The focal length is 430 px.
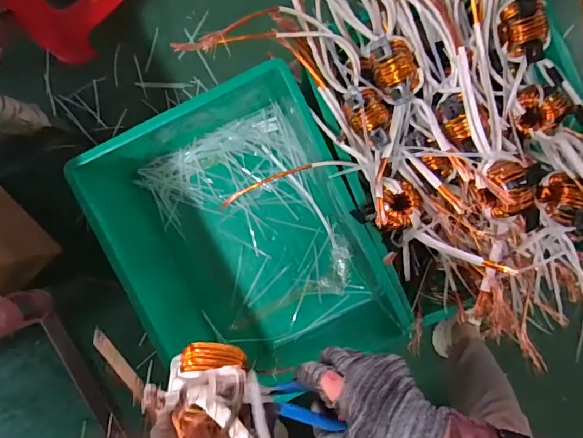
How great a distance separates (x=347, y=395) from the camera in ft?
1.121

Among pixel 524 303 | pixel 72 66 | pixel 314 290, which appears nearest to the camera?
pixel 524 303

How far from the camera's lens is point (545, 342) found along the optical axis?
3.805 feet

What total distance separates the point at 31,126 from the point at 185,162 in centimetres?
32.7

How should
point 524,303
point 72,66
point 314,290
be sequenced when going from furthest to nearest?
point 72,66, point 314,290, point 524,303

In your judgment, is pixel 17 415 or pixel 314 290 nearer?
pixel 314 290

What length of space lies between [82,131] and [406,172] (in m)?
0.804

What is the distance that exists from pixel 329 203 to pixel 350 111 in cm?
28.3

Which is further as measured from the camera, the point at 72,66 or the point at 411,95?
the point at 72,66

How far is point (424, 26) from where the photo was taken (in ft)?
2.229

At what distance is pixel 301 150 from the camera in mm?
939

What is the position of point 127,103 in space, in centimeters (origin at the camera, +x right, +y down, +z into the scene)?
(-40.9, -28.9, 107.9)

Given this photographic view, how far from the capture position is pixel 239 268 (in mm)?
957

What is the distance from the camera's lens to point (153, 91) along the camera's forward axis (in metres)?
1.077

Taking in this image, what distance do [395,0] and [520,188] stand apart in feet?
1.139

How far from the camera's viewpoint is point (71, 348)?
1.004m

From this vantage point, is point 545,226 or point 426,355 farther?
point 426,355

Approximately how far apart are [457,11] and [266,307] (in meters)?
0.677

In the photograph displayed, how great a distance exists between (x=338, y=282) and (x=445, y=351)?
1.138 feet

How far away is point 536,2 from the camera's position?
0.661m

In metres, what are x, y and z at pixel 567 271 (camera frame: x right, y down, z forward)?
(0.450, 0.085, 0.706)

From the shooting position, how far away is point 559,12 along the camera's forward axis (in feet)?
3.264

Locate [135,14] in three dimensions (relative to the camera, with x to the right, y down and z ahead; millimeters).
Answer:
(-380, -500, 1056)
